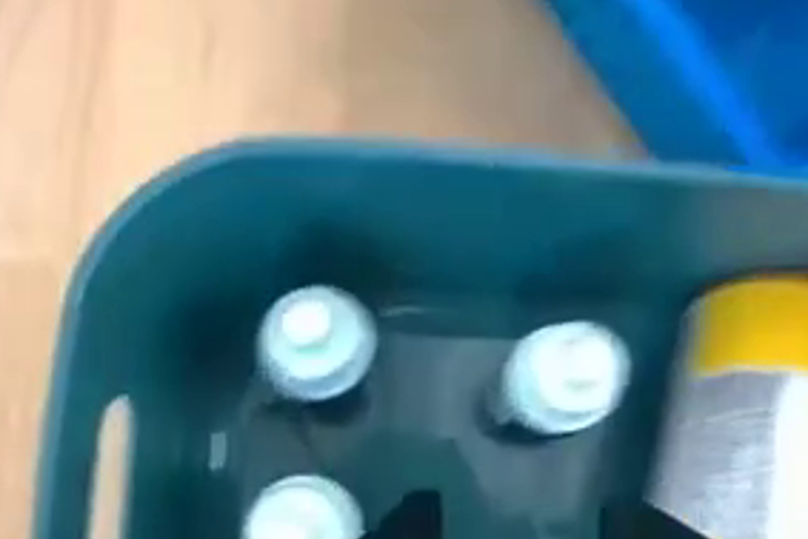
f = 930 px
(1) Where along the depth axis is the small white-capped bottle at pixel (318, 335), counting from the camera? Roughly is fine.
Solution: ~14 cm
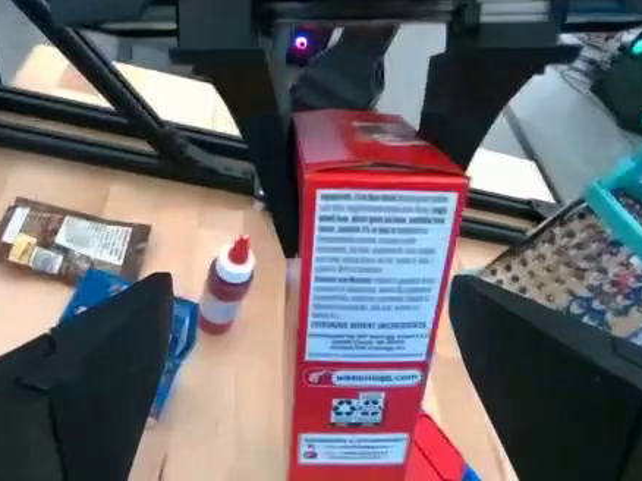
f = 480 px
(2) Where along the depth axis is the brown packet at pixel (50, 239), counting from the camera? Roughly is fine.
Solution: ~41 cm
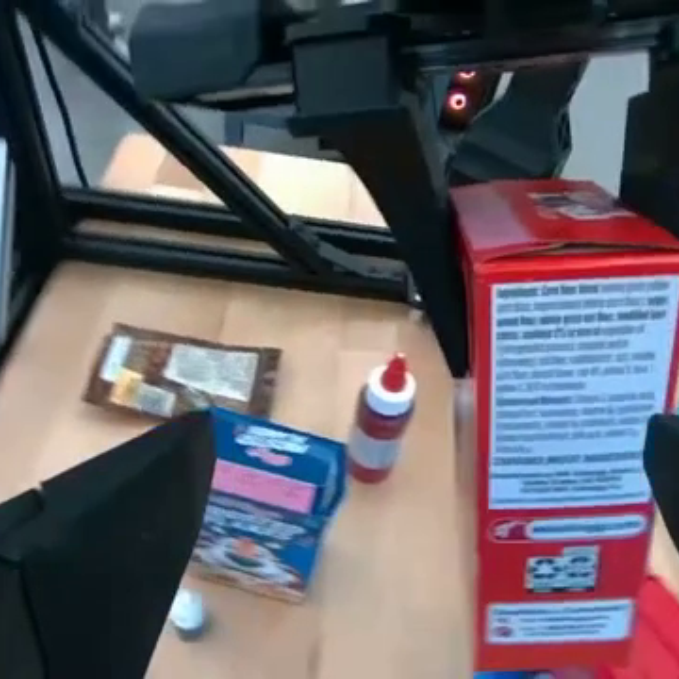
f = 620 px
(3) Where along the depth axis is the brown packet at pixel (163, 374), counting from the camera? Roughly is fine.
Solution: ~43 cm
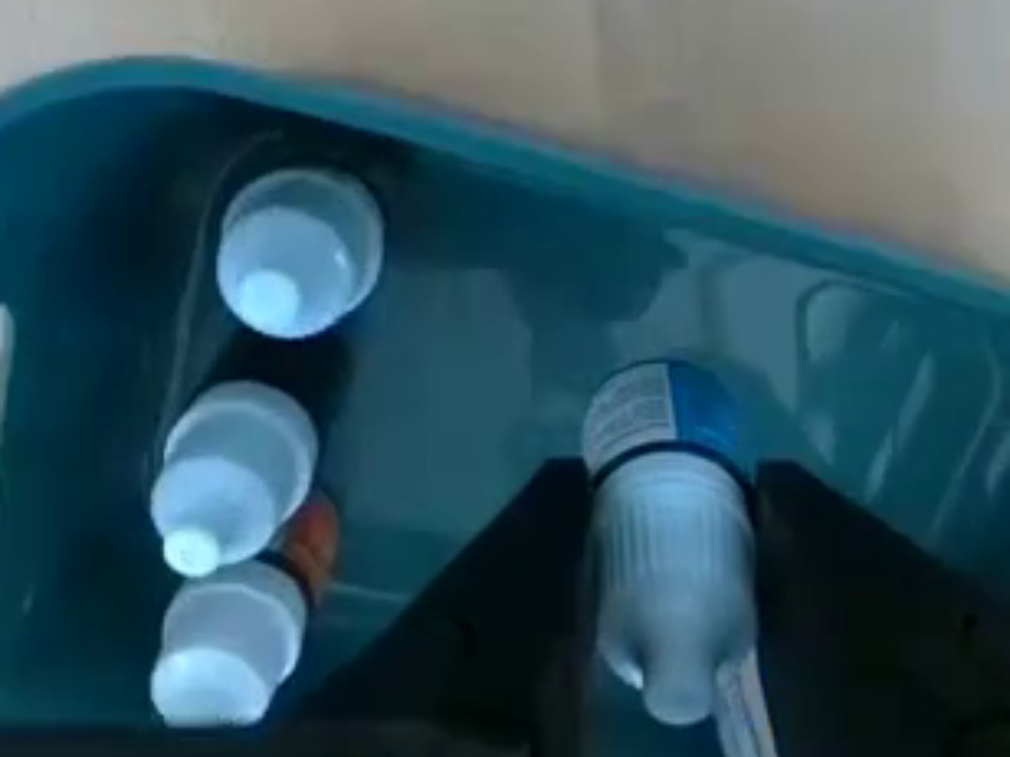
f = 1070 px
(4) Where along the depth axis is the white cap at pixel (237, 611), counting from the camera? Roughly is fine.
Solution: ~13 cm
